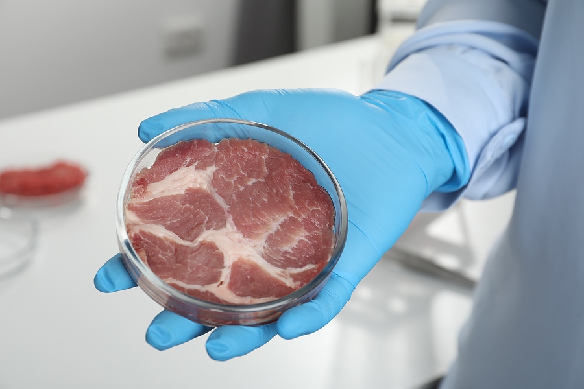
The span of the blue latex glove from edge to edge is 10.2 centimetres.
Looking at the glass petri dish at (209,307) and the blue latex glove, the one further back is the blue latex glove.
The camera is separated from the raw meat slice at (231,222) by 32.7 centimetres.
